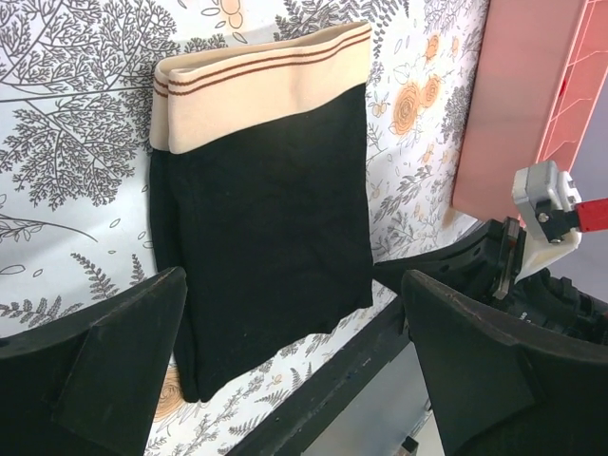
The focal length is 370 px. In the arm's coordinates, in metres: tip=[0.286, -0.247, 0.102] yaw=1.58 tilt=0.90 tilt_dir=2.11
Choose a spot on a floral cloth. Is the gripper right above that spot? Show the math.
Floral cloth: at (79, 59)
Going straight down, the gripper lands at: (188, 220)
Offset right in the image ≈ -0.034 m
Offset up in the image ≈ 0.078 m
Image right, in the arm's axes = (cos(yaw), sin(yaw)) = (cos(1.58), sin(1.58)) = (-0.009, 1.000)
Image up, in the arm's axes = (-sin(yaw), cos(yaw)) = (-1.000, -0.009)
Move = offset right × image right + offset up × image up = -0.034 × (-0.009, 1.000) + 0.078 × (-1.000, -0.009) = (-0.078, -0.035) m
New position = tip + move = (0.286, -0.247) + (-0.078, -0.035) = (0.208, -0.282) m
Length of the move = √((-0.078)² + (-0.035)²) = 0.085 m
Lined up (within 0.02 m)? 0.085 ≥ 0.02, so no
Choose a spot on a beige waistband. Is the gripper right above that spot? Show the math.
Beige waistband: at (218, 92)
Going straight down, the gripper lands at: (188, 220)
Offset right in the image ≈ 0.014 m
Offset up in the image ≈ 0.064 m
Image right, in the arm's axes = (cos(yaw), sin(yaw)) = (cos(1.58), sin(1.58)) = (-0.009, 1.000)
Image up, in the arm's axes = (-sin(yaw), cos(yaw)) = (-1.000, -0.009)
Move = offset right × image right + offset up × image up = 0.014 × (-0.009, 1.000) + 0.064 × (-1.000, -0.009) = (-0.064, 0.013) m
New position = tip + move = (0.286, -0.247) + (-0.064, 0.013) = (0.222, -0.234) m
Length of the move = √((-0.064)² + 0.013²) = 0.065 m
Lined up (within 0.02 m)? 0.065 ≥ 0.02, so no
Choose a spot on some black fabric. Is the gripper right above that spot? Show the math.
Black fabric: at (269, 233)
Going straight down, the gripper lands at: (188, 220)
Offset right in the image ≈ 0.055 m
Offset up in the image ≈ -0.027 m
Image right, in the arm's axes = (cos(yaw), sin(yaw)) = (cos(1.58), sin(1.58)) = (-0.009, 1.000)
Image up, in the arm's axes = (-sin(yaw), cos(yaw)) = (-1.000, -0.009)
Move = offset right × image right + offset up × image up = 0.055 × (-0.009, 1.000) + (-0.027) × (-1.000, -0.009) = (0.027, 0.055) m
New position = tip + move = (0.286, -0.247) + (0.027, 0.055) = (0.313, -0.192) m
Length of the move = √(0.027² + 0.055²) = 0.061 m
Lined up (within 0.02 m)? 0.061 ≥ 0.02, so no
